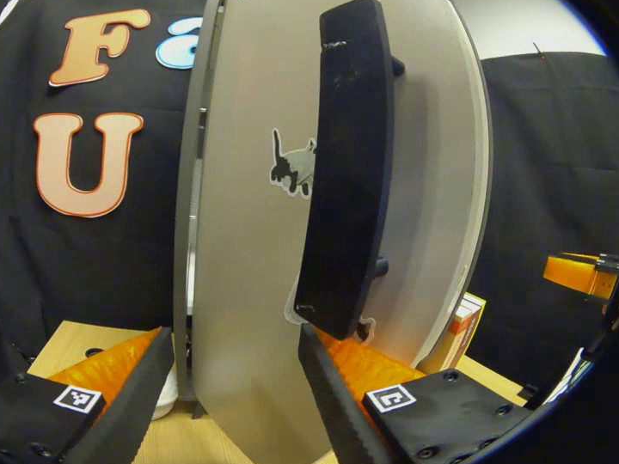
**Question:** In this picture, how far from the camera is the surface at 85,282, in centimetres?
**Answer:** The surface at 85,282 sits about 60.2 cm away.

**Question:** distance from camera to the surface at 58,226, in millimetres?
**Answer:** 526 mm from the camera.

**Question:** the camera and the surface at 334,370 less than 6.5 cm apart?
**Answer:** no

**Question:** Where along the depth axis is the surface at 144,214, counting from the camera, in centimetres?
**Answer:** Somewhere near 64.4 cm.

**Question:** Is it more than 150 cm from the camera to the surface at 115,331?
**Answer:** no

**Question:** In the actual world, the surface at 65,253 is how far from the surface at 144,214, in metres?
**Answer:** Looks like 0.289 m.

